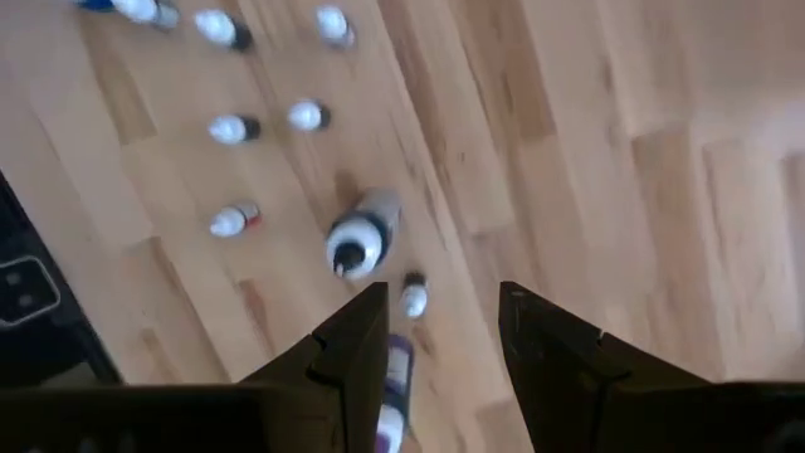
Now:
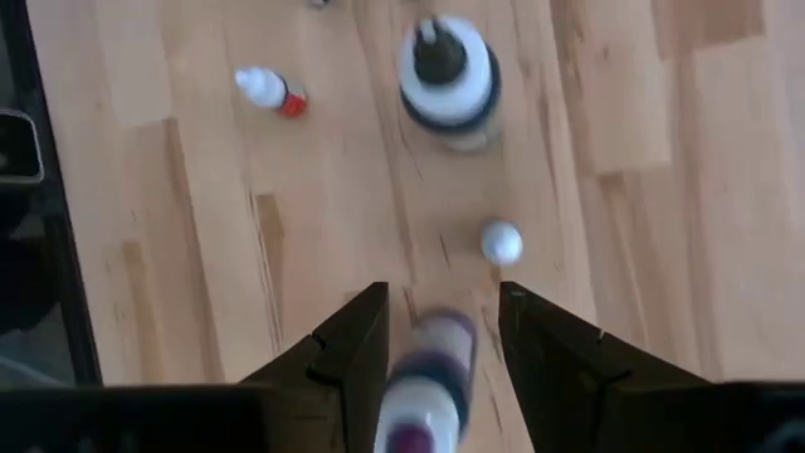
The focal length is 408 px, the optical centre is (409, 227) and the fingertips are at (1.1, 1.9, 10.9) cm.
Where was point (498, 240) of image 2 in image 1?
[410, 305]
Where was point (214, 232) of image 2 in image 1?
[212, 311]
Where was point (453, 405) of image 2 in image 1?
[398, 413]
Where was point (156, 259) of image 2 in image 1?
[170, 337]
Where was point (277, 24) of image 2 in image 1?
[219, 160]
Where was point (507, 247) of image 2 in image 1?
[415, 306]
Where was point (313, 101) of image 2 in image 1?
[263, 211]
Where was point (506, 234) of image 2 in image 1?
[415, 296]
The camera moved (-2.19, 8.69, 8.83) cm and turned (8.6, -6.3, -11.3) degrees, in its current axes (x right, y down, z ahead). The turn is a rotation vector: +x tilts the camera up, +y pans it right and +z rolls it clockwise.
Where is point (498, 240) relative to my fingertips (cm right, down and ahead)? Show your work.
Same point in image 1: (410, 305)
Lens distortion: small
Corrected for the turn = (410, 305) rotated by (-8.6, 6.3, 11.3) degrees = (434, 374)
Shift in y = 374 - 240 = 134 px
Pixels from centre = 374 - 227 = 147 px
Depth = (focal length * move down - pixels from centre * move ahead) / shift = (408 * 8.69 - 147 * 8.83) / 134 = (3545.52 - 1298.01) / 134 = 2247.51 / 134 = 16.8 cm
Right of the camera = (x - centre x) * depth / focal length = (498 - 409) * 16.8 / 408 = 3.7 cm
Down from the camera = (y - centre y) * depth / focal length = (240 - 227) * 16.8 / 408 = 0.5 cm
From the fingertips = (right, down, depth) - fingertips = (3.7, 0.5, 16.8) - (1.1, 1.9, 10.9) = (2.6, -1.4, 5.9) cm
Is that point where the fingertips would close? no
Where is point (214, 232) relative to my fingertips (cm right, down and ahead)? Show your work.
Same point in image 1: (212, 311)
Lens distortion: small
Corrected for the turn = (212, 311) rotated by (-8.6, 6.3, 11.3) degrees = (241, 335)
Shift in y = 335 - 232 = 103 px
Pixels from centre = 335 - 227 = 108 px
Depth = (focal length * move down - pixels from centre * move ahead) / shift = (408 * 8.69 - 108 * 8.83) / 103 = (3545.52 - 953.64) / 103 = 2591.88 / 103 = 25.2 cm
Right of the camera = (x - centre x) * depth / focal length = (214 - 409) * 25.2 / 408 = -12.0 cm
Down from the camera = (y - centre y) * depth / focal length = (232 - 227) * 25.2 / 408 = 0.3 cm
From the fingertips = (right, down, depth) - fingertips = (-12.0, 0.3, 25.2) - (1.1, 1.9, 10.9) = (-13.1, -1.6, 14.3) cm
Is that point where the fingertips would close? no
